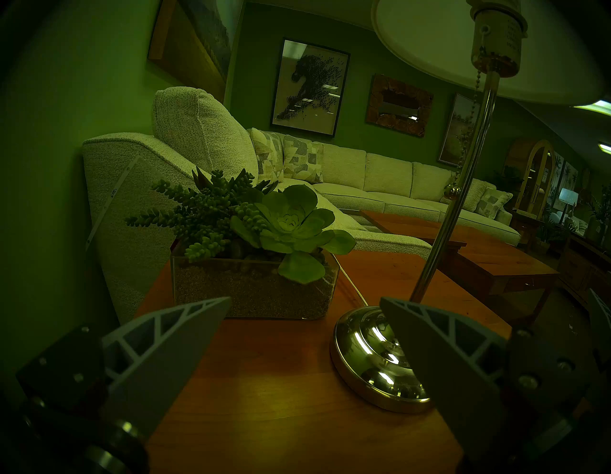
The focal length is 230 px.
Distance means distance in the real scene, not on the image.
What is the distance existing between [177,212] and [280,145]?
202.6 centimetres

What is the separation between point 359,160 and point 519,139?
274.4 centimetres

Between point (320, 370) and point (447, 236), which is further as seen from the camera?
point (320, 370)

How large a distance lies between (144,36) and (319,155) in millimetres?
1843

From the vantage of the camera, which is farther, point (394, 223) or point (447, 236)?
point (394, 223)

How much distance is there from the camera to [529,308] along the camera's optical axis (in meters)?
1.513

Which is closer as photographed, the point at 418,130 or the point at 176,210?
the point at 176,210

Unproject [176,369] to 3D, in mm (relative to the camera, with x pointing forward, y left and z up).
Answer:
(71, 44, -46)

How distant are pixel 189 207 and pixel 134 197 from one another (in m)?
0.289

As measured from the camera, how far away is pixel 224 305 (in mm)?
103

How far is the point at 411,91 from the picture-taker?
2.534 meters

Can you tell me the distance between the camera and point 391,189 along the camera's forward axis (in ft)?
8.551

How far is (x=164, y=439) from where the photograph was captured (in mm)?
145

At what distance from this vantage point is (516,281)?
1096 millimetres

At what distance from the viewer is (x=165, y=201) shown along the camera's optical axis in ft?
1.539

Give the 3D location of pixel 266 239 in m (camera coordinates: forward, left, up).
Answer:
(0.262, 0.043, -0.005)

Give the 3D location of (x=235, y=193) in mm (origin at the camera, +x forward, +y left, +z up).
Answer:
(287, 87, 53)

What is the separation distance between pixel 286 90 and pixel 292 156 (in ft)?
2.681

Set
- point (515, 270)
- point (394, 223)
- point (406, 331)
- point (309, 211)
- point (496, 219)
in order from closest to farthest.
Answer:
point (406, 331), point (309, 211), point (394, 223), point (515, 270), point (496, 219)

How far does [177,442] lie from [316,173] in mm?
2240

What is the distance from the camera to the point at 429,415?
0.202 meters

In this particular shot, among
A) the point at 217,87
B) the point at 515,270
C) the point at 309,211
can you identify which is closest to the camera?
the point at 309,211

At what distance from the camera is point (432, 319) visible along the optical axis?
0.266ft
